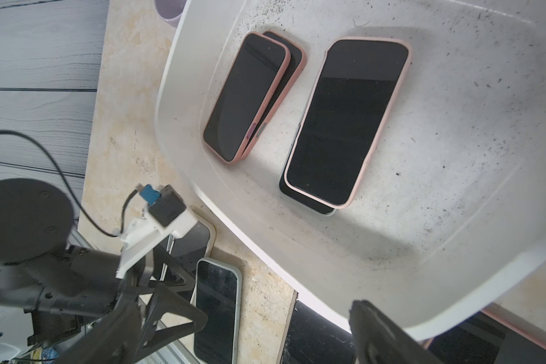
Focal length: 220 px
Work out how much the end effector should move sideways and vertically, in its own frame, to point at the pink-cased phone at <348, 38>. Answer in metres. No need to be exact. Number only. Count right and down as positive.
[0.10, -0.10]
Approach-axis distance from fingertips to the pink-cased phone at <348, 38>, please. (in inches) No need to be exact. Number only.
8
